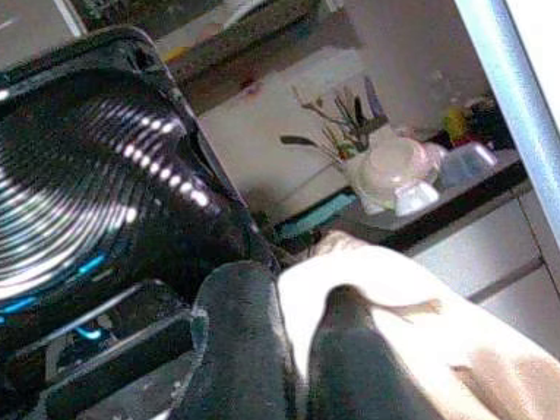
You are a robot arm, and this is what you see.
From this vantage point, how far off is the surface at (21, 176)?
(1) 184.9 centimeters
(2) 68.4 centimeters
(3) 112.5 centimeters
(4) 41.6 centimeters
(2)
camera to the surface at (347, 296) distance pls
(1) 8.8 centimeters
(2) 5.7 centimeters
(1)
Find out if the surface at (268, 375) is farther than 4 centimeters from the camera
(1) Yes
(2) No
(1)
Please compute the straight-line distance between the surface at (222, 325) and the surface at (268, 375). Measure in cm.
1.1 centimeters
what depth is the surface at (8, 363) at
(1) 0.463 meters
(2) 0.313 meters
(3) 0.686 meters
(3)
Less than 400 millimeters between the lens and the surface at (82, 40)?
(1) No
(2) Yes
(1)
